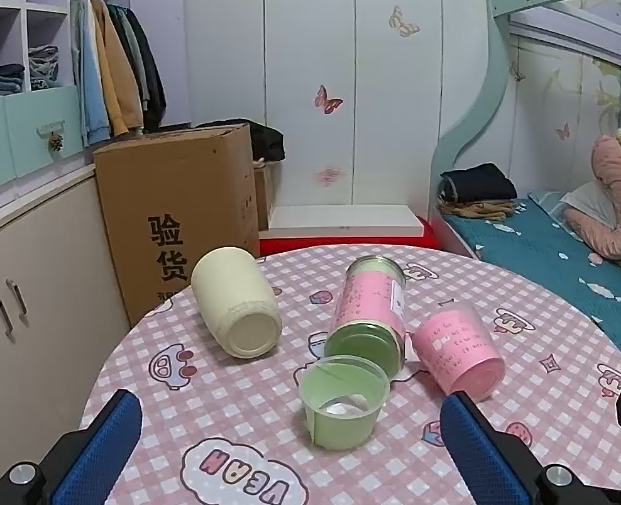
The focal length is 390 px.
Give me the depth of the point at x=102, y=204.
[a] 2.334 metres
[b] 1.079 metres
b
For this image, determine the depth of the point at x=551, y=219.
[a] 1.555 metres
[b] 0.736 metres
a
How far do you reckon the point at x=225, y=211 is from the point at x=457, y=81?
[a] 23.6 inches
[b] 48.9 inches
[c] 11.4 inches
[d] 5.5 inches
b
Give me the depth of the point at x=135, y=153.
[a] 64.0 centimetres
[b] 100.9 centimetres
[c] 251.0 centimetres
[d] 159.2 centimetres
b
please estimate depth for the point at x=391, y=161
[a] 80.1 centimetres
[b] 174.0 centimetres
b
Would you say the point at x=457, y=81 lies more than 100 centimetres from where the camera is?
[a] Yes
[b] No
a
